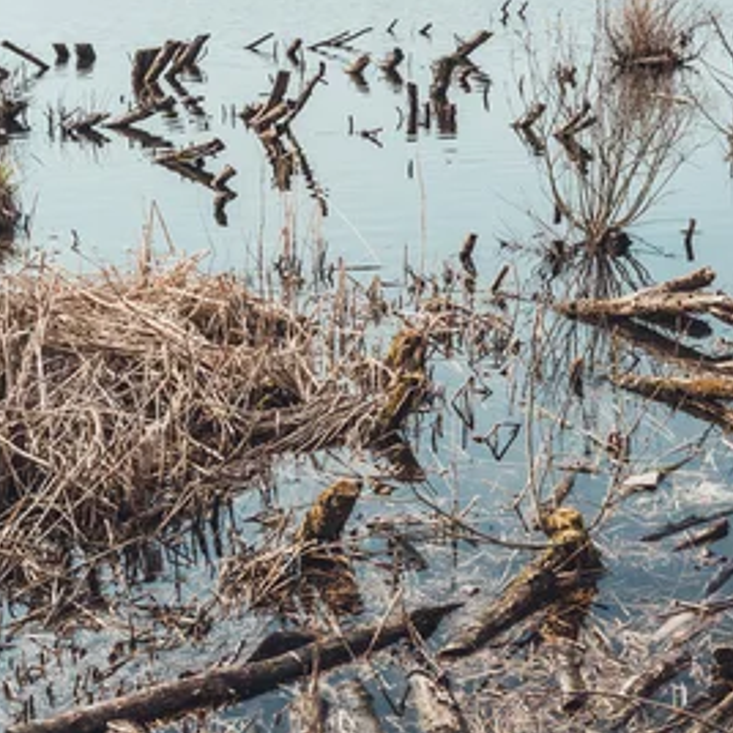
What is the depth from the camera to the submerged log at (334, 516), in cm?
511.3
